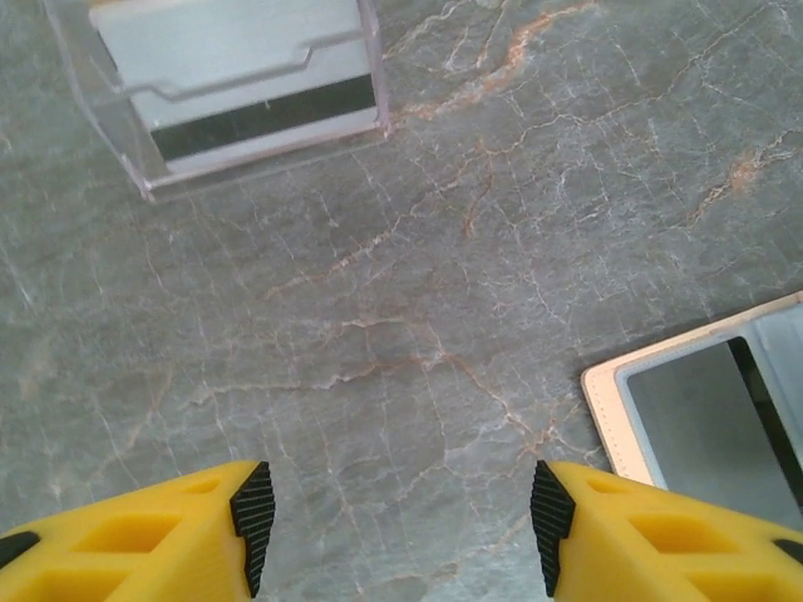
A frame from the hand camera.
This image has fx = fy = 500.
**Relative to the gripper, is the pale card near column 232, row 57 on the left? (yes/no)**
Yes.

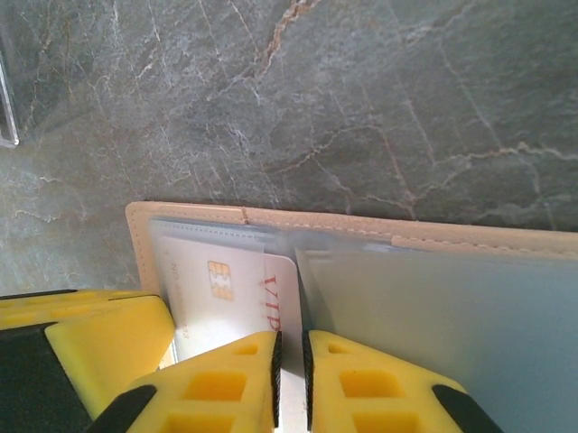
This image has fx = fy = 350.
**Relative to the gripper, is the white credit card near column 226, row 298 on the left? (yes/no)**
Yes.

